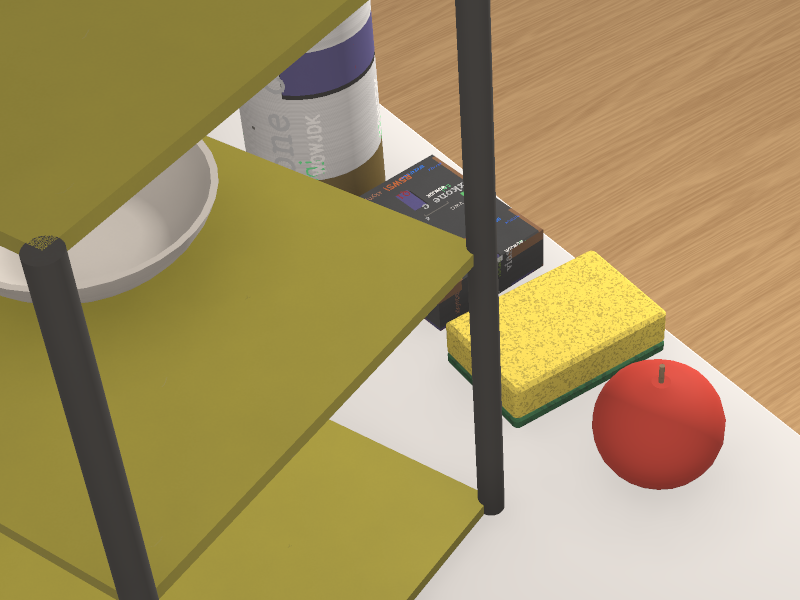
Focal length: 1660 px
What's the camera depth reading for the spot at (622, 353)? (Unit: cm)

82.1 cm

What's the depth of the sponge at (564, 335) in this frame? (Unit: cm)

81.5 cm

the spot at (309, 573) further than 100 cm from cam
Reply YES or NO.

NO

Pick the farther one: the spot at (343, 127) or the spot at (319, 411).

The spot at (343, 127)

